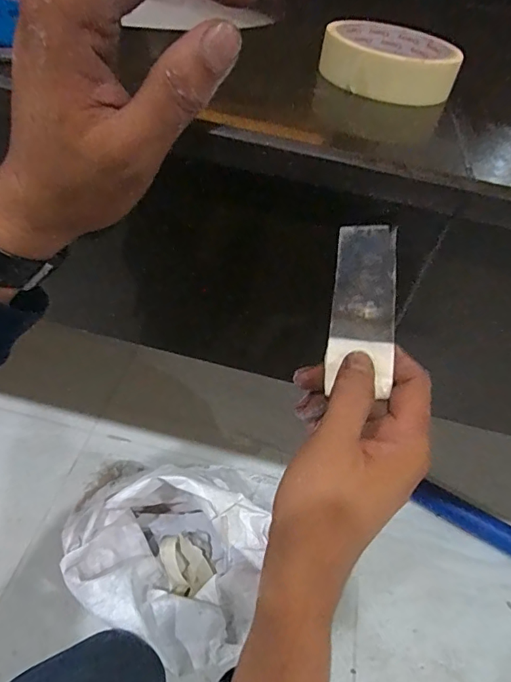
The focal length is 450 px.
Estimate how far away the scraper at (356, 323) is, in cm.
25.8
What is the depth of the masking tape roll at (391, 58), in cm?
30.6
